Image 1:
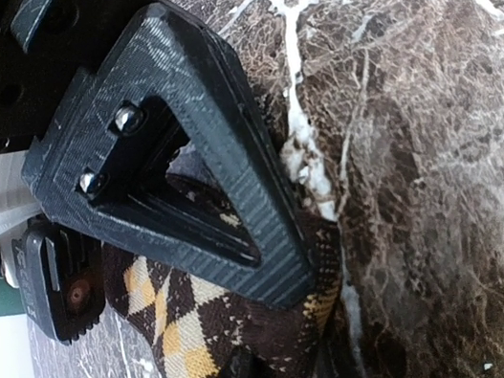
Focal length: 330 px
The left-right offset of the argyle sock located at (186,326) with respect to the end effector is 3.9 cm left.
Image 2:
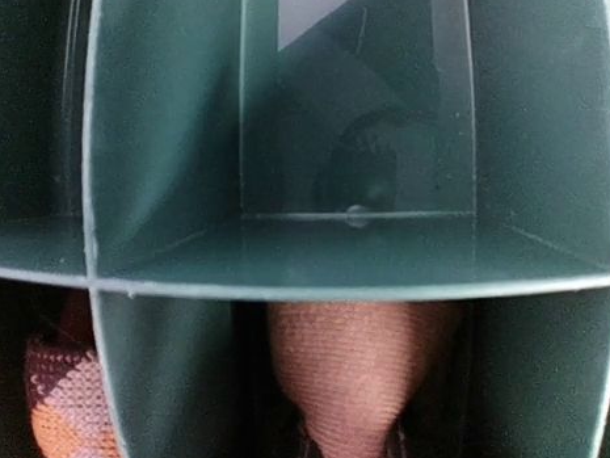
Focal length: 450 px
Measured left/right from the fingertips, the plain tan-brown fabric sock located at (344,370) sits 0.2 cm left.
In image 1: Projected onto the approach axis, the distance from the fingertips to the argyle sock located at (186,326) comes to 2.4 cm.
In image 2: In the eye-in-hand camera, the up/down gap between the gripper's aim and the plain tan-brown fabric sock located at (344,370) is 2.7 cm up.
